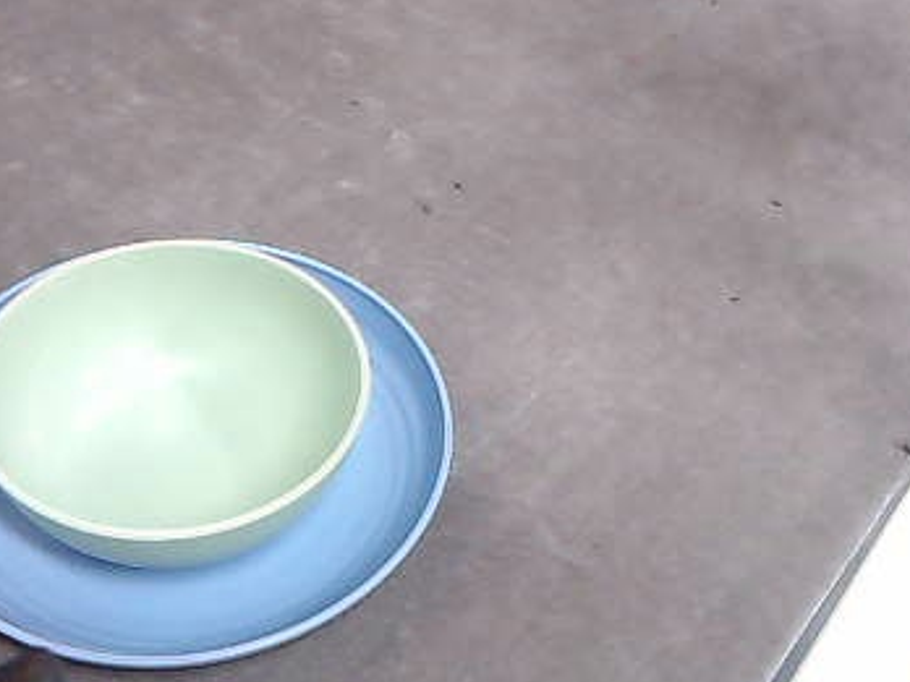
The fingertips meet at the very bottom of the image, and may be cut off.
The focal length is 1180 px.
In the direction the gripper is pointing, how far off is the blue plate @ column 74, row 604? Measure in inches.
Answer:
10.2in.
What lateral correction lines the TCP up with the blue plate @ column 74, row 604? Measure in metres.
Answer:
Left 0.153m.
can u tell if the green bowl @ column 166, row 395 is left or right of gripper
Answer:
Left.
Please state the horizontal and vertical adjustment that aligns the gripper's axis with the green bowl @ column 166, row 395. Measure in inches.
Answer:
Left 5.6in; down 4.0in.
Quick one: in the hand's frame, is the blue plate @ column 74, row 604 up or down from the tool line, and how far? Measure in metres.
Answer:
Down 0.145m.
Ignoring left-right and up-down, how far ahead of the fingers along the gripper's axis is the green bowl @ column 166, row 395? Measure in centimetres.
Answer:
35.0cm.
